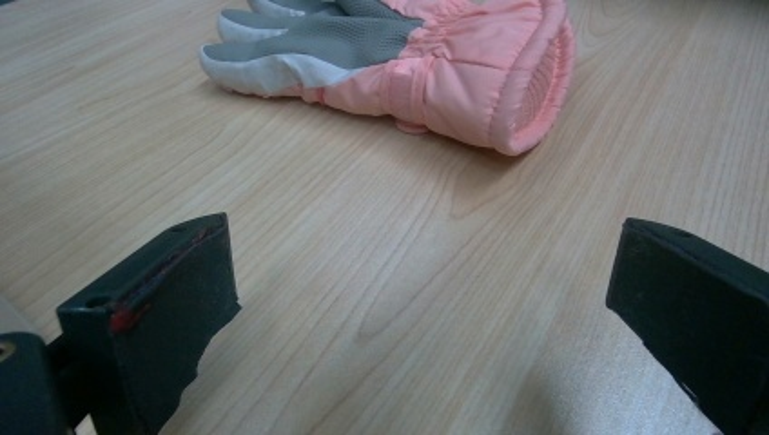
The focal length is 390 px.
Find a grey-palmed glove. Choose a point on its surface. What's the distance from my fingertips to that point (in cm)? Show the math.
Where the fingertips would meet: at (420, 240), depth ~ 11.2 cm
Grey-palmed glove: at (399, 58), depth ~ 17.2 cm
Forward = object depth - fingertip depth = 17.2 - 11.2 = 6.0 cm
Right of the fingertips ~ -0.3 cm
Down from the fingertips ~ -7.6 cm
Distance = sqrt(forward**2 + right**2 + down**2) = sqrt(6.0**2 + (-0.3)**2 + (-7.6)**2) = 9.7 cm
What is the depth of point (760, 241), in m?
0.134
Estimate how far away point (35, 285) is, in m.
0.145
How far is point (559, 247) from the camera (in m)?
0.138
